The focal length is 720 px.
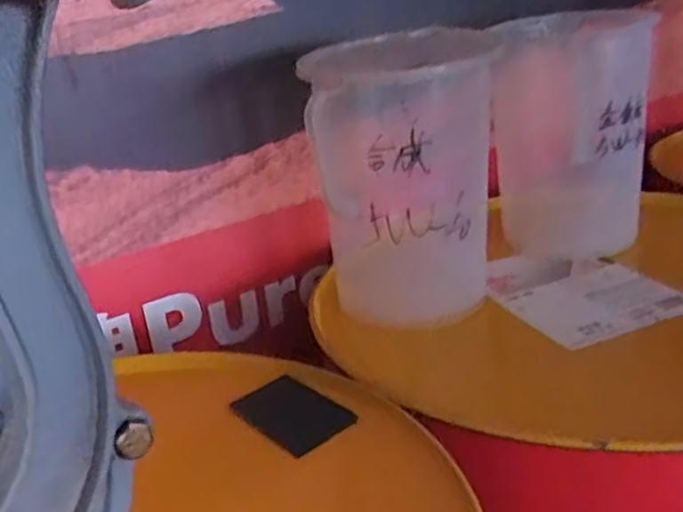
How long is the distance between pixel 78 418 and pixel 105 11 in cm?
65.2

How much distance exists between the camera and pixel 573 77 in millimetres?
789

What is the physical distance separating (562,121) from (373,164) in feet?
0.956

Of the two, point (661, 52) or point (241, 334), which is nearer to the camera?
point (241, 334)

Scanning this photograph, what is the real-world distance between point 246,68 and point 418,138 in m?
0.255

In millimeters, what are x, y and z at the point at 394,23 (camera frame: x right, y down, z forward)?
(79, -347, 1069)

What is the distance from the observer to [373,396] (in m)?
0.589

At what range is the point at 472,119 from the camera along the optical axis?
67.9cm

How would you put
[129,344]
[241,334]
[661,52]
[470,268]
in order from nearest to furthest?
[470,268] → [129,344] → [241,334] → [661,52]

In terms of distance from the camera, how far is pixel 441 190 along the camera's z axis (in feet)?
2.201

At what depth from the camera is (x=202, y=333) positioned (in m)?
0.863

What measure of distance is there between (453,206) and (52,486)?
0.571 m

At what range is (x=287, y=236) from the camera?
901 millimetres

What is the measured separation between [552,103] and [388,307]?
0.330m

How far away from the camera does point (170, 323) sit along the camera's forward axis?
836 millimetres

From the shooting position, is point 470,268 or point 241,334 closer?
point 470,268

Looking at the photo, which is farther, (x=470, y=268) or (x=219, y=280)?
(x=219, y=280)

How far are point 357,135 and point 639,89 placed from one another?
0.344 metres

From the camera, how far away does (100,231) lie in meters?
0.763

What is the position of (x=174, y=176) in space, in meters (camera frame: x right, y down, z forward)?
(-0.185, -0.088, 0.792)

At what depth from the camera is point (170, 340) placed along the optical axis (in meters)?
0.836

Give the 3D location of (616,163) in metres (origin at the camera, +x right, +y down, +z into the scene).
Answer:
(0.307, -0.104, 0.799)

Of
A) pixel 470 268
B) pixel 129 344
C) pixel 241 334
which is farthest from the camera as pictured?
pixel 241 334
